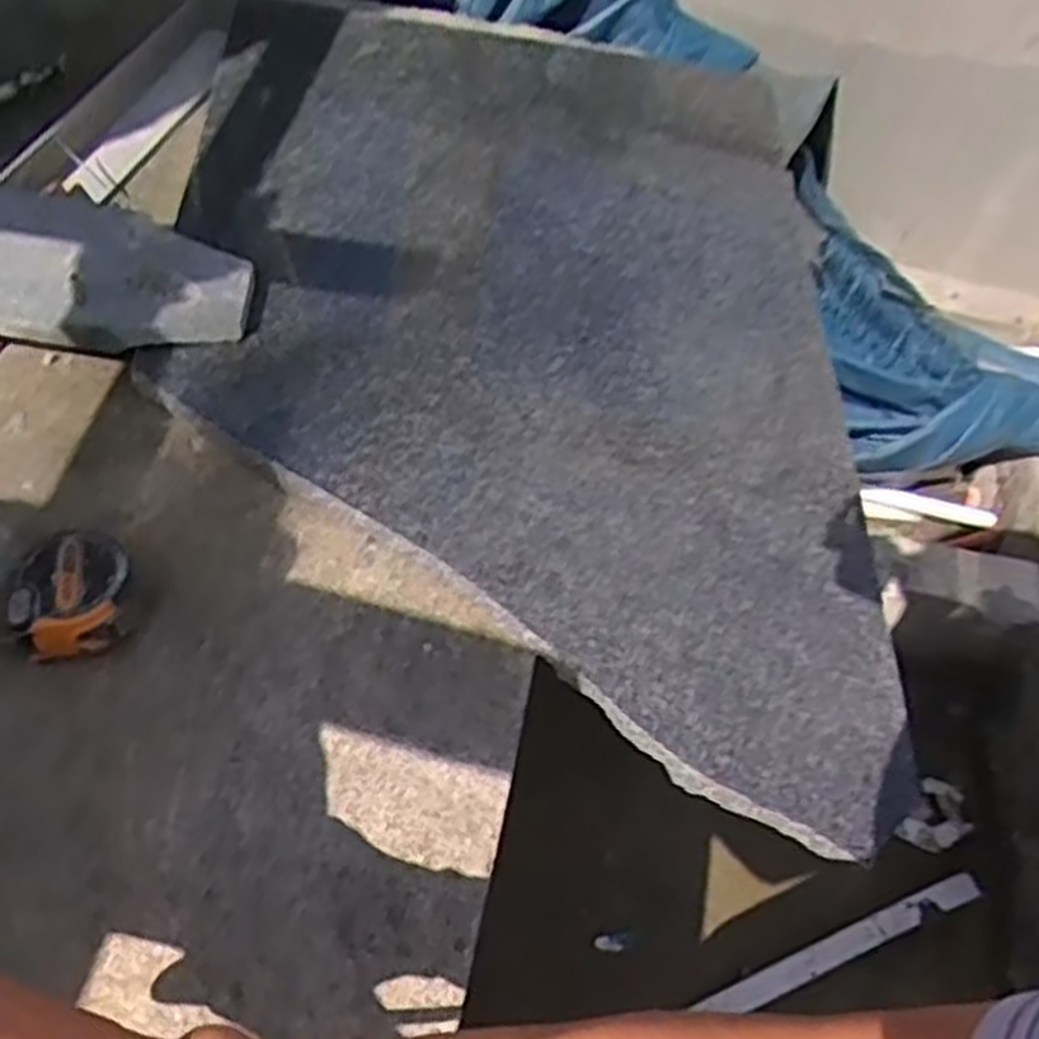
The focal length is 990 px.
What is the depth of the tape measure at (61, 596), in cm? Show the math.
Edge pixels: (68, 531), (68, 660)
Actual size ≈ 7.5 cm
Apparent size = 660 − 531 = 129 px
Depth = focal length × actual size ÷ apparent size = 990 × 7.5 ÷ 129 = 57.6 cm
